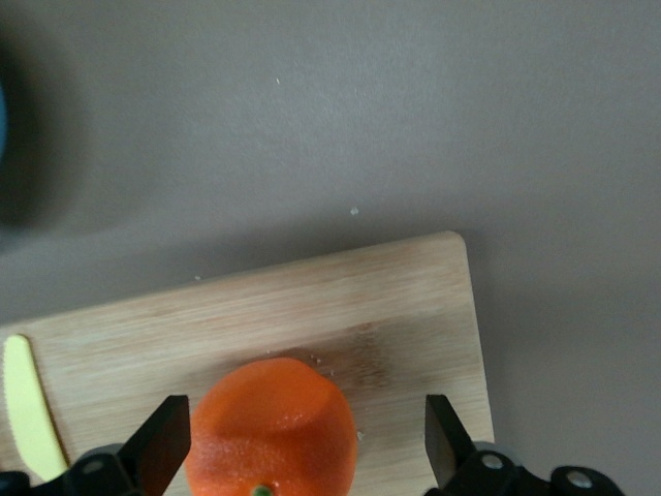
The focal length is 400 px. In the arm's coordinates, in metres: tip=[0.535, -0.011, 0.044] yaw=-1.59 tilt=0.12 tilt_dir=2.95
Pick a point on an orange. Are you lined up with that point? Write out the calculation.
Orange: pixel (302, 419)
Going straight down, the gripper lands at: (308, 401)
Offset right in the picture: about -0.003 m
Offset up in the picture: about -0.003 m
Picture right, in the arm's axes = (cos(yaw), sin(yaw)) = (cos(-1.59), sin(-1.59)) = (-0.019, -1.000)
Picture up, in the arm's axes = (-sin(yaw), cos(yaw)) = (1.000, -0.019)
Move = offset right * picture right + offset up * picture up = -0.003 * (-0.019, -1.000) + (-0.003) * (1.000, -0.019) = (-0.003, 0.003) m
Target = tip + move = (0.535, -0.011) + (-0.003, 0.003) = (0.532, -0.008) m
Distance to move = sqrt((-0.003)^2 + 0.003^2) = 0.004 m
Lined up (within 0.02 m)? 0.004 < 0.02, so yes
